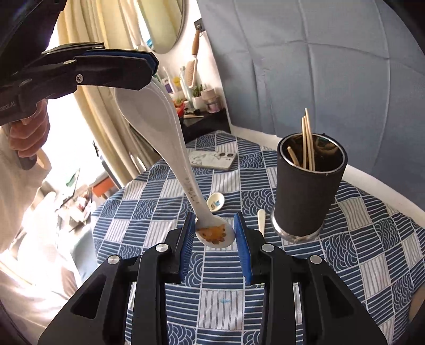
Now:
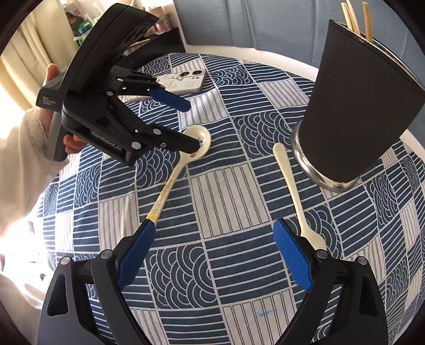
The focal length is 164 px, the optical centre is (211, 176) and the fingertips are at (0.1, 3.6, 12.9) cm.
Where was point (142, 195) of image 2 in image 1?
[180, 223]
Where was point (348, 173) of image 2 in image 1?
[297, 229]
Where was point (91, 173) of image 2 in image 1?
[149, 203]
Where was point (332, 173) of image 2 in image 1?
[289, 229]
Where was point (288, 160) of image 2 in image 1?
[264, 219]
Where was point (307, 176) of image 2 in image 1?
[275, 230]
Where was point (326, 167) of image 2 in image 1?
[285, 224]
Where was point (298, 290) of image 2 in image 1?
[248, 294]
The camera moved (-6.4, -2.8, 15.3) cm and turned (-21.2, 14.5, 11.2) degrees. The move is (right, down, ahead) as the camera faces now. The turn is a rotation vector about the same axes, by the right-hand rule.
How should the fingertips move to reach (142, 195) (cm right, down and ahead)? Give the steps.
Match in image 1: (180, 223)
Lens distortion: too large to triangulate
Depth by eye: about 19.4 cm
Right of the camera: about -8.8 cm
Down from the camera: about 2.5 cm
Offset = (right, down, depth) - fingertips = (-8.8, 2.5, 19.4) - (0.1, 3.6, 12.9) = (-8.9, -1.1, 6.5) cm
Is that point where the fingertips would close? no
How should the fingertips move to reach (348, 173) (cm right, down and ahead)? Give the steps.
Match in image 1: (297, 229)
Lens distortion: too large to triangulate
Depth by eye: about 13.1 cm
Right of the camera: about 14.9 cm
Down from the camera: about -0.3 cm
Offset = (right, down, depth) - fingertips = (14.9, -0.3, 13.1) - (0.1, 3.6, 12.9) = (14.8, -3.9, 0.2) cm
Is that point where the fingertips would close? no
